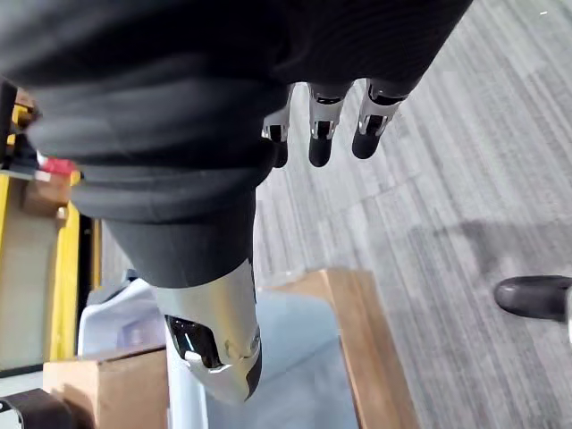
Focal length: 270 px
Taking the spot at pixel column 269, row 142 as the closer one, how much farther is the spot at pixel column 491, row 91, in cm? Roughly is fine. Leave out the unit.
50
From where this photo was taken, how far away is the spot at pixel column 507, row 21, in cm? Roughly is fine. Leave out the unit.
56
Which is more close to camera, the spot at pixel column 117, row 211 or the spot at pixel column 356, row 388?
spot at pixel column 117, row 211
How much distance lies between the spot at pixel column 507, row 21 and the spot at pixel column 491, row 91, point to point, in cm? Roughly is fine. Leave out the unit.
16
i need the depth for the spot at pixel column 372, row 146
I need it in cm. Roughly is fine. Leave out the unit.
17
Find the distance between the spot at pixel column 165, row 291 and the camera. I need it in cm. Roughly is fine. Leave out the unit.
6
